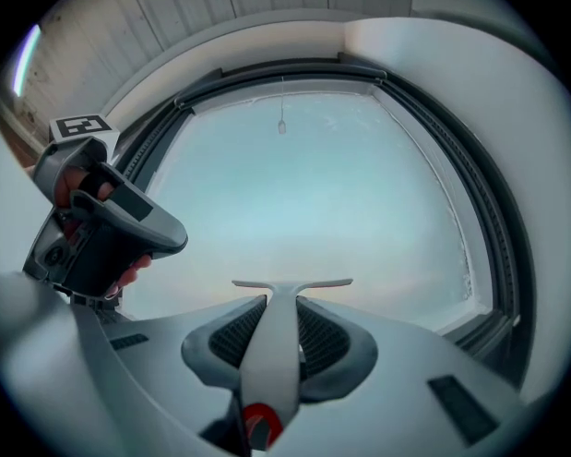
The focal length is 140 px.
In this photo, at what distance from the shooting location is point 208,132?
366 mm

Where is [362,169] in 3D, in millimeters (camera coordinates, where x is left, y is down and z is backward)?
(-150, -114, -240)

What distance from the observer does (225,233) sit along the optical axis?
219 mm

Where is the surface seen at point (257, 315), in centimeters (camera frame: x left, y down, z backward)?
(2.1, 6.6, -9.5)

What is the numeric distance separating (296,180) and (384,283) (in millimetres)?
216

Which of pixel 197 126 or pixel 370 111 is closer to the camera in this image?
pixel 370 111

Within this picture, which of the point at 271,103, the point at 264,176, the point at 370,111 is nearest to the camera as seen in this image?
the point at 264,176

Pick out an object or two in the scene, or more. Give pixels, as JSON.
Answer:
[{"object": "squeegee", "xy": [275, 346]}]

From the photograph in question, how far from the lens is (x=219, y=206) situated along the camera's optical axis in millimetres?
241

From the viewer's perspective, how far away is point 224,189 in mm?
255

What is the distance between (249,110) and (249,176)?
1.111ft

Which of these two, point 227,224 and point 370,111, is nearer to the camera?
point 227,224

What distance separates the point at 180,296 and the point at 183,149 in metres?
0.436

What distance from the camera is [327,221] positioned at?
8.19 inches

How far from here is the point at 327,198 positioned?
0.730ft

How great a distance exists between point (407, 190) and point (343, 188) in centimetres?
13.2

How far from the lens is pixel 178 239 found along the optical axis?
4.14 inches

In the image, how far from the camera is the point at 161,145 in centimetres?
32.5
